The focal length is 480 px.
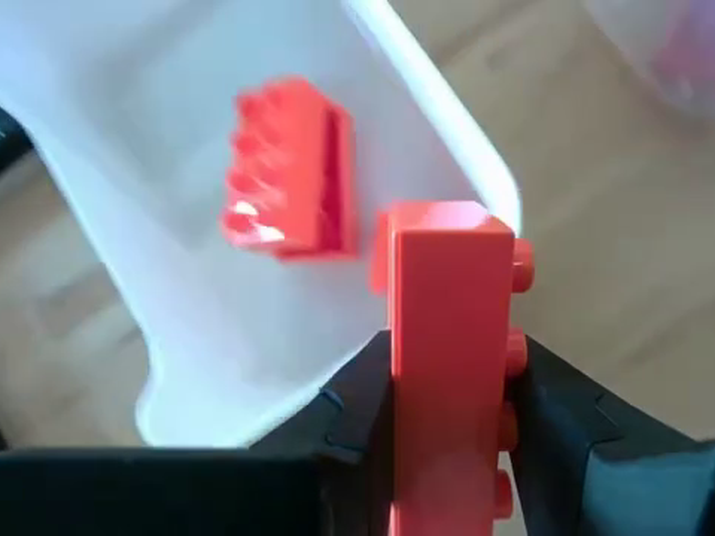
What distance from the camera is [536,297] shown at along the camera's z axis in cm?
20.2

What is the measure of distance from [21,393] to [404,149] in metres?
0.232

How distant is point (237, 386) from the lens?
0.765 feet

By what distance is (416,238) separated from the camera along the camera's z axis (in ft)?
0.245

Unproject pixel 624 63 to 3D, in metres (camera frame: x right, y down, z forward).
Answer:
(0.116, -0.089, 0.197)

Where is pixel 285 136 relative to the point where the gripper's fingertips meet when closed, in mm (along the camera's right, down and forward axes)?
(-48, -69, 77)

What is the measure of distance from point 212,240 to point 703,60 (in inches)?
9.19

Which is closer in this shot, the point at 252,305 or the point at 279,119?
the point at 279,119

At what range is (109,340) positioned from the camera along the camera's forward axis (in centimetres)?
25.3

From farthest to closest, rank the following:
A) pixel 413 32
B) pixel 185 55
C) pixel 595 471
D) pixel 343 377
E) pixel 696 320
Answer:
pixel 185 55 → pixel 413 32 → pixel 696 320 → pixel 343 377 → pixel 595 471

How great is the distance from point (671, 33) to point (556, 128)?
62mm

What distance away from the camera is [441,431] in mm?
82

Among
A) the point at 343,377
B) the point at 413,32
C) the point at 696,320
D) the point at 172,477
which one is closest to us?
the point at 172,477

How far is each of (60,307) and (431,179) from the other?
199 mm

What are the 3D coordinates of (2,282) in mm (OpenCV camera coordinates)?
(-185, 8, 271)

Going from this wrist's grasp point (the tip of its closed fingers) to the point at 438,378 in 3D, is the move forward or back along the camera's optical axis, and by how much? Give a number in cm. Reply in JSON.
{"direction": "back", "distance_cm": 2.8}

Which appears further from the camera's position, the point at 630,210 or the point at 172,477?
the point at 630,210

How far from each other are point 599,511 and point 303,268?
182mm

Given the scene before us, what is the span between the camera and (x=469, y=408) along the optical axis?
0.264ft

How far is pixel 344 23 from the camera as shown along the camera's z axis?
22.9 centimetres

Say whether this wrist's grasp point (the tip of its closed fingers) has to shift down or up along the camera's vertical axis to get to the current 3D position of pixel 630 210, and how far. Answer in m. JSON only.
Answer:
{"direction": "up", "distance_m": 0.045}

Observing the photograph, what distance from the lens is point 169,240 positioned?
0.808ft

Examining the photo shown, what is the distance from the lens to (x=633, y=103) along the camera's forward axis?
196 mm

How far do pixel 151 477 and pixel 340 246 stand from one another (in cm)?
16.6

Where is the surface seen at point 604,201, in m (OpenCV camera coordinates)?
(0.106, -0.029, 0.197)

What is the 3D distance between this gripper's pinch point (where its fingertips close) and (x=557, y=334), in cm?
11.3
